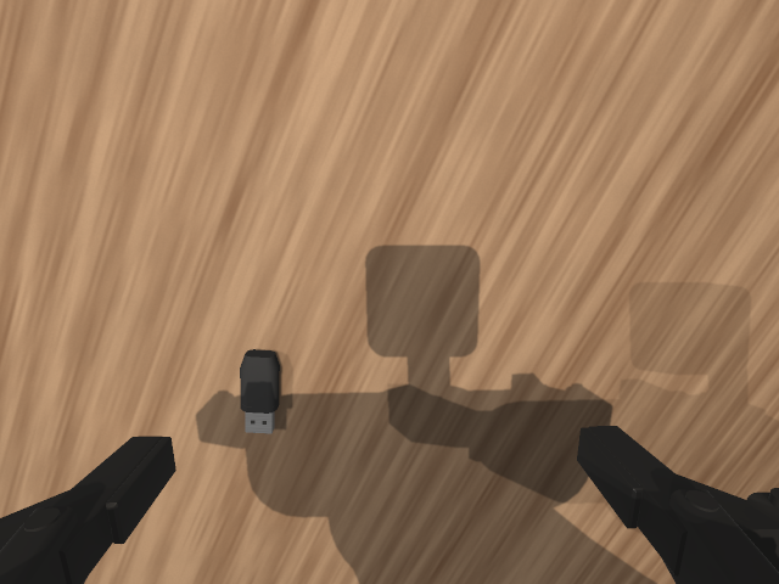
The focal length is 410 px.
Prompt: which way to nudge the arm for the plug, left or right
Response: Left

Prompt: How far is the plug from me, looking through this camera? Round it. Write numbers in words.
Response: Eighteen centimetres

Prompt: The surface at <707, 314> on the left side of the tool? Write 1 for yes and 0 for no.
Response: 0

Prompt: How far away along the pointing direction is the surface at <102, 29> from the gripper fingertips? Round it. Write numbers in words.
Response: Nine centimetres

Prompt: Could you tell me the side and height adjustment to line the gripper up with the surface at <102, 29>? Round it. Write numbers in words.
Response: Ten centimetres to the left, twelve centimetres up

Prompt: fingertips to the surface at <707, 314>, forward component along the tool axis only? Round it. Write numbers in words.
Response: Nine centimetres

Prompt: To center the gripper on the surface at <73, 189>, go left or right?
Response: Left

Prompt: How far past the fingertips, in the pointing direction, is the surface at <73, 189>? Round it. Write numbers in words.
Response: Nine centimetres

